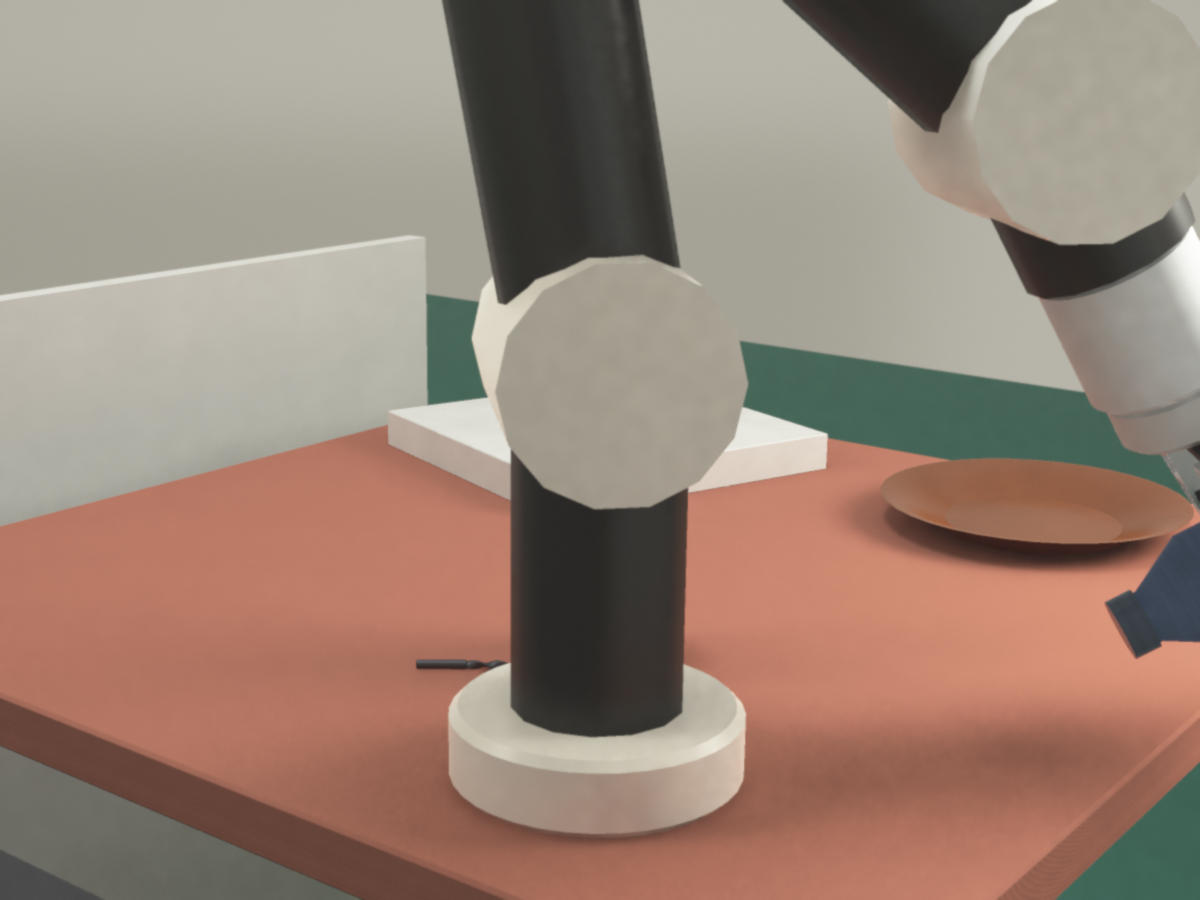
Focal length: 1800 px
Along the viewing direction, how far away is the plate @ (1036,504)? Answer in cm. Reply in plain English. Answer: It's roughly 122.7 cm from the lens.
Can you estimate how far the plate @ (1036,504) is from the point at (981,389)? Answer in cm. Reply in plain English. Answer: About 446.2 cm.
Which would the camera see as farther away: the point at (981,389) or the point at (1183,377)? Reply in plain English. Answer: the point at (981,389)
